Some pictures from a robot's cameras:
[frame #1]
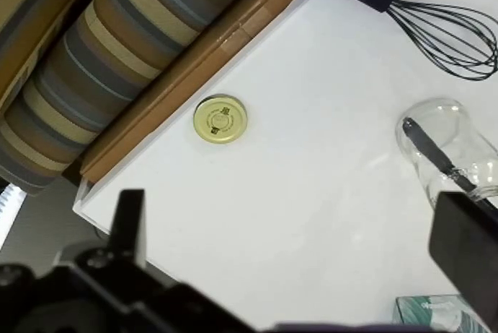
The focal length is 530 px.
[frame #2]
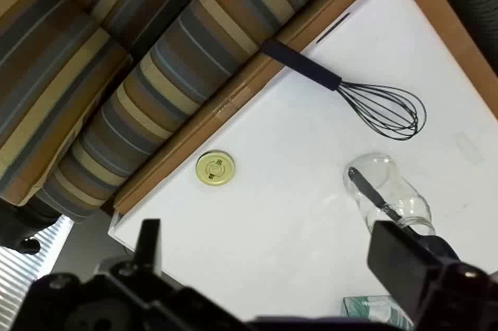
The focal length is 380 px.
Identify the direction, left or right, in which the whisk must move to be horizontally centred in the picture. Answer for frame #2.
left
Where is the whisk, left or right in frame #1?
right
